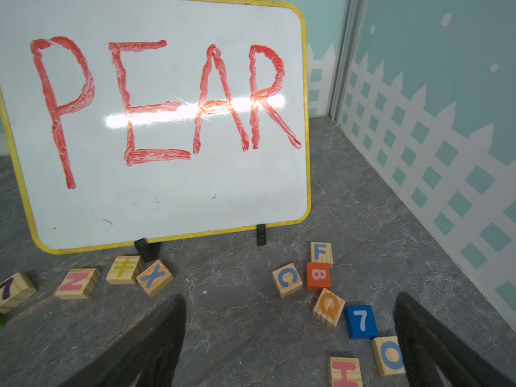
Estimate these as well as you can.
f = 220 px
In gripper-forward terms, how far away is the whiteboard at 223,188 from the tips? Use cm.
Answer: 20.3
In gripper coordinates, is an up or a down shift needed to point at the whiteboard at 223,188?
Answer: down
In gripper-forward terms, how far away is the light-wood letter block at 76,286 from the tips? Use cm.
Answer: 11.4
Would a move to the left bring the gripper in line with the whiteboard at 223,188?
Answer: Yes.
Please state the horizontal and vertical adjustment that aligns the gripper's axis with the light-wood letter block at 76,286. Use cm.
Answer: 25.2 left / 12.3 down
